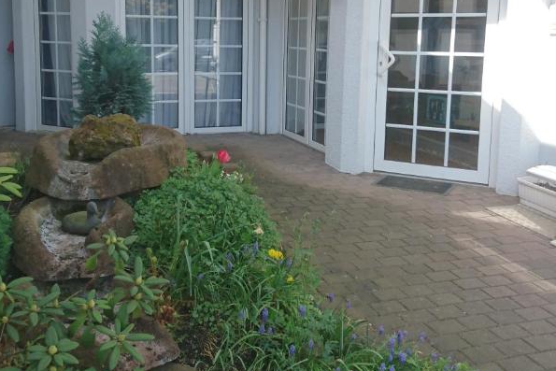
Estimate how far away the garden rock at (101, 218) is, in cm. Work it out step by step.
Edge pixels: (60, 221), (133, 217)
Physical size ≈ 39.8 cm
Size in pixels = √((133 - 60)² + (221 - 217)²) = 73 px
Focal length ≈ 610 px
Depth = focal length × physical size / size in pixels = 610 × 39.8 / 73 = 332.6 cm
